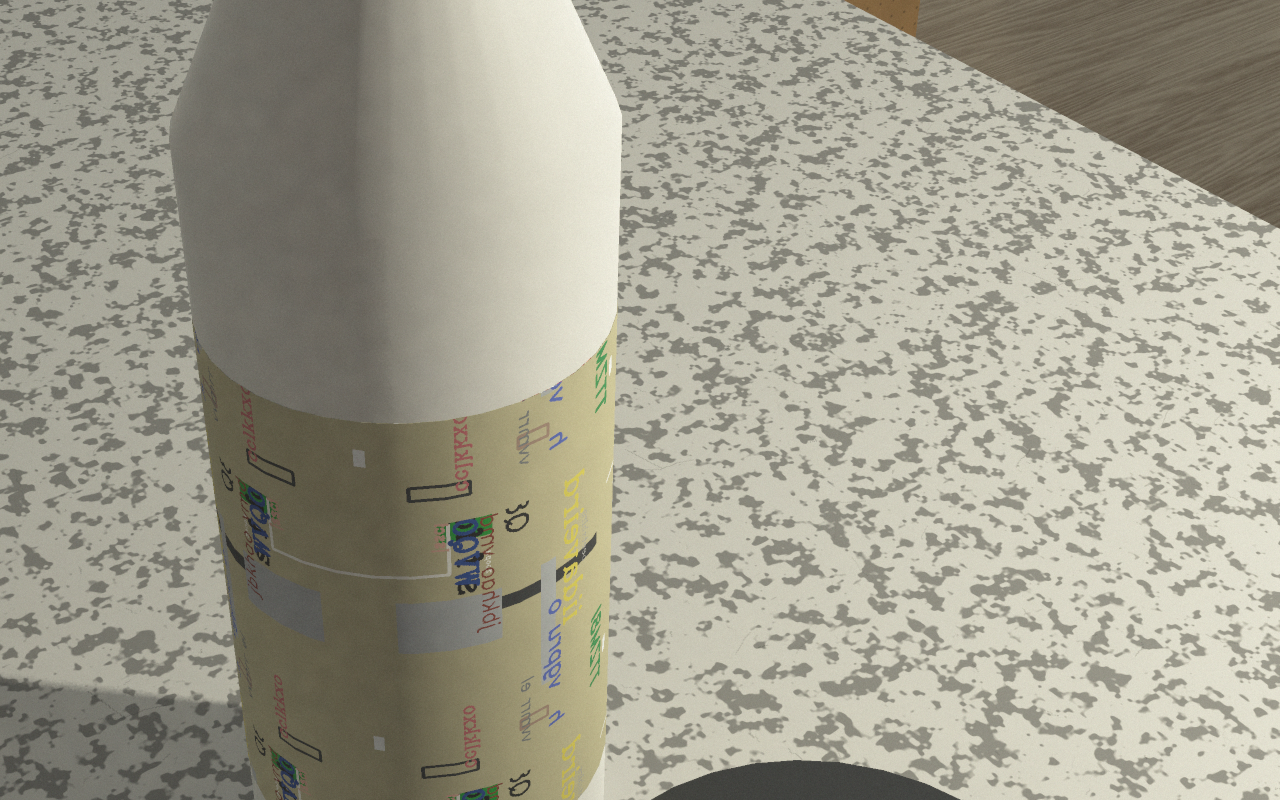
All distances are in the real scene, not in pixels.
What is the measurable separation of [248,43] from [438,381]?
6.1cm

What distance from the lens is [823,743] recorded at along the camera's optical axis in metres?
0.469

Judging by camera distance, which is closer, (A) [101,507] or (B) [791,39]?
(A) [101,507]

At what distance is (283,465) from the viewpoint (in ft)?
1.085

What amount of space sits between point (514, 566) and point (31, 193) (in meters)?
0.382

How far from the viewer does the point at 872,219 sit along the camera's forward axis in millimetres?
667

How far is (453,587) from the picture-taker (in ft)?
1.124

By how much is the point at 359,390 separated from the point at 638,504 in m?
0.231

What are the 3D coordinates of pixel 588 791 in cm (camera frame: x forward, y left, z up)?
(40.5, 1.1, -8.2)

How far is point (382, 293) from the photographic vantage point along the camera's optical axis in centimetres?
30.4

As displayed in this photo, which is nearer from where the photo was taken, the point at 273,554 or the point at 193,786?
the point at 273,554

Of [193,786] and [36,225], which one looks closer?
[193,786]

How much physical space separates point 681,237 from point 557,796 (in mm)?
297

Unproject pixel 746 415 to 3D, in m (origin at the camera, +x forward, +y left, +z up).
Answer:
(0.575, -0.032, -0.005)

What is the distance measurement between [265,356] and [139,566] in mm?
214

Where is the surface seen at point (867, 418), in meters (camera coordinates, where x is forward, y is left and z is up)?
(0.575, -0.067, -0.005)

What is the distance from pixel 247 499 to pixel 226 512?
0.013 metres

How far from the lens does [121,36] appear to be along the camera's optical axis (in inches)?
30.01

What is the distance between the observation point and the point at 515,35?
0.985 feet

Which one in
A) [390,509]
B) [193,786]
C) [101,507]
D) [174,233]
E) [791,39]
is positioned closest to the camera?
[390,509]

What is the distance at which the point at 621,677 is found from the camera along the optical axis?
1.592ft

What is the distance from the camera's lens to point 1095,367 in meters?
0.600

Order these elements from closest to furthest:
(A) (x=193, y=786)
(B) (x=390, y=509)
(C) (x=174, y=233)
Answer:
1. (B) (x=390, y=509)
2. (A) (x=193, y=786)
3. (C) (x=174, y=233)
